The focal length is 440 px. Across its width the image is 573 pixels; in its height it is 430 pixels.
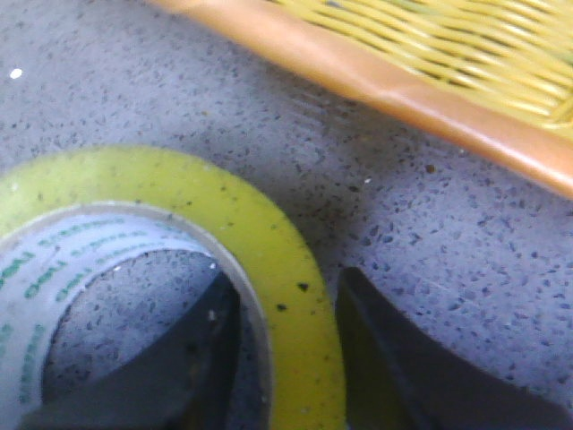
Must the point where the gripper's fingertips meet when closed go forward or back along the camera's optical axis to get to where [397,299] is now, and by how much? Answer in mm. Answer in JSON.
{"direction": "forward", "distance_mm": 20}

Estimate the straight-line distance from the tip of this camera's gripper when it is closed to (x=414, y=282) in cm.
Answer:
4.5

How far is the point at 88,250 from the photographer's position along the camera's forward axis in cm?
12.7

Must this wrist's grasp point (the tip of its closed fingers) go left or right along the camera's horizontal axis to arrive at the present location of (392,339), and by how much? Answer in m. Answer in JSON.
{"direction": "right", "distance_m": 0.019}

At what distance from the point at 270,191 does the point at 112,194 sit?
62 millimetres

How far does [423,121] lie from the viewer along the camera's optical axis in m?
0.086

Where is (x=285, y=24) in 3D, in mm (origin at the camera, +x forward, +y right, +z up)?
(93, 0, 36)

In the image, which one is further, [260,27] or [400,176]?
[400,176]

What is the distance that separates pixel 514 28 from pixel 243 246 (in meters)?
0.126

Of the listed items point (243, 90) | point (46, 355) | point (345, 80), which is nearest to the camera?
point (345, 80)

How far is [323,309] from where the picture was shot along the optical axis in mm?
93

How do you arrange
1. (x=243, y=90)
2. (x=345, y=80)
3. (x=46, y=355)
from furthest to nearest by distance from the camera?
1. (x=243, y=90)
2. (x=46, y=355)
3. (x=345, y=80)

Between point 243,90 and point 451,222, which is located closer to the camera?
point 451,222

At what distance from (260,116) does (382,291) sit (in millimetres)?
73

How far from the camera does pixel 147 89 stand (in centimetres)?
16.6

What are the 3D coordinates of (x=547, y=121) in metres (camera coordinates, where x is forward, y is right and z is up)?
(0.139, 0.081, 0.023)

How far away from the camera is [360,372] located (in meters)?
0.086

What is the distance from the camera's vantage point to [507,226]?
5.52 inches

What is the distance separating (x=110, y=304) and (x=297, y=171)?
75 mm

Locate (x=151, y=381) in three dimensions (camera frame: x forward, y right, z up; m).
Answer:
(0.062, -0.019, -0.026)

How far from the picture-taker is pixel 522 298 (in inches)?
5.23

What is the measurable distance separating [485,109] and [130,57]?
0.442 ft

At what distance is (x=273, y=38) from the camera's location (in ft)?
0.305

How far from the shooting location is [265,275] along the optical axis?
0.093 metres

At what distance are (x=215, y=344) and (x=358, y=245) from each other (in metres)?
0.075

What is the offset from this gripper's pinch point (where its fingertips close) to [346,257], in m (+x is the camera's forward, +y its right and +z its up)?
(0.025, 0.019, 0.014)
